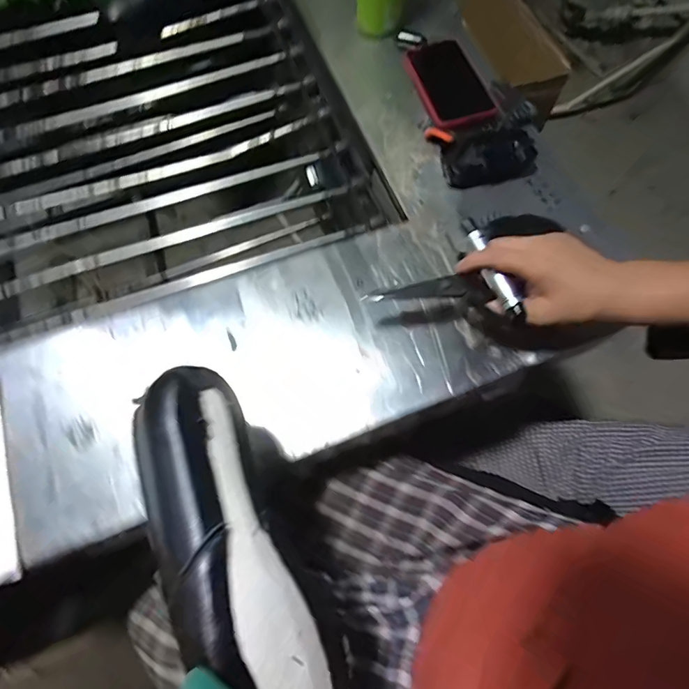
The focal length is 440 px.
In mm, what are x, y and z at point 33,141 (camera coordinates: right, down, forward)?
(-434, -283, 612)

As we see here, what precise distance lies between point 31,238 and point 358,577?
563 millimetres

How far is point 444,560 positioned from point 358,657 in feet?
0.420

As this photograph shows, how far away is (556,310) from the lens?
1.307ft

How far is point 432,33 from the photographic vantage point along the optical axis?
2.446ft

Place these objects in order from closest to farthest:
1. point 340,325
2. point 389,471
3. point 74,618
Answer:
point 340,325 → point 389,471 → point 74,618

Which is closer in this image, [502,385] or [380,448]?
[502,385]

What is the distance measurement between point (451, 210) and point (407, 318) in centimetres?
14.6

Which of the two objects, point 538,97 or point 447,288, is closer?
point 447,288

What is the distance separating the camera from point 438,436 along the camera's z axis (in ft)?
2.264

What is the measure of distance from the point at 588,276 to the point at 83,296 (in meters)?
1.260

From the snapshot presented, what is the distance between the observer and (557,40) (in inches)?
56.60

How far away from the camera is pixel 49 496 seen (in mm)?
406

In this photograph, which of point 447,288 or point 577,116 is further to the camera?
point 577,116

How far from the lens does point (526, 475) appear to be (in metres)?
0.634

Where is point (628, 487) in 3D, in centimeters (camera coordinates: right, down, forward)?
(35.2, 17.7, 54.4)

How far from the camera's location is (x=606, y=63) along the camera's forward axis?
5.067 feet

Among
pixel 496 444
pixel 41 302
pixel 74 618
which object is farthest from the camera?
pixel 41 302

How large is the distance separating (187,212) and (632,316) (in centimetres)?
118.1

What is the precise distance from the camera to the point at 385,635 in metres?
0.439

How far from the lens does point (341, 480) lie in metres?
0.512

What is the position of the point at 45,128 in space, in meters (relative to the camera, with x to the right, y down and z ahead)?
(-0.418, -0.302, 0.615)

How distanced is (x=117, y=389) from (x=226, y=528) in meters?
0.243
